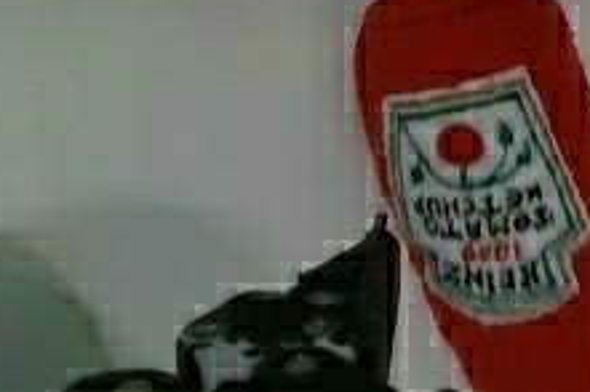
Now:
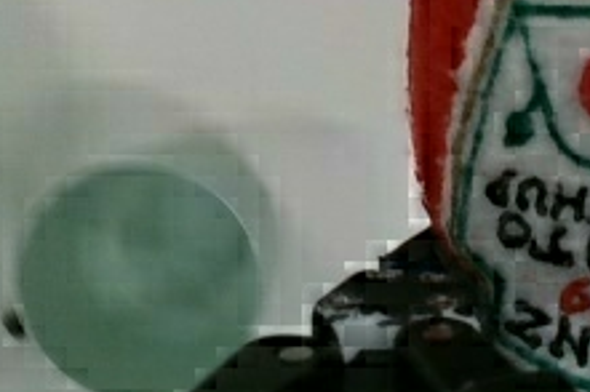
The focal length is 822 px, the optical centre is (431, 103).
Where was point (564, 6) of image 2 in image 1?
moved
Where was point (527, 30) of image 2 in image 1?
moved
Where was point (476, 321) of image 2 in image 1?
on the gripper
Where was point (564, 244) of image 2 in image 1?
moved
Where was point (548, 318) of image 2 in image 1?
moved
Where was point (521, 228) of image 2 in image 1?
moved
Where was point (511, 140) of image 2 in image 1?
moved
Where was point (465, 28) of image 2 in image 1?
moved
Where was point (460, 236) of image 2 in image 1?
moved
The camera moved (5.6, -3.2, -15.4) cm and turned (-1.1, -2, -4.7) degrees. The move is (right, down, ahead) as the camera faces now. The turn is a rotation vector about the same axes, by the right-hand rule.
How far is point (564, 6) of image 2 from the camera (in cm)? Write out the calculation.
Same point in image 1: it moved, so can't triangulate
Depth by eye ~ 17.0 cm
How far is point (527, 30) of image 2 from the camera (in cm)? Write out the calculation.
Same point in image 1: it moved, so can't triangulate
Depth by eye ~ 17.1 cm
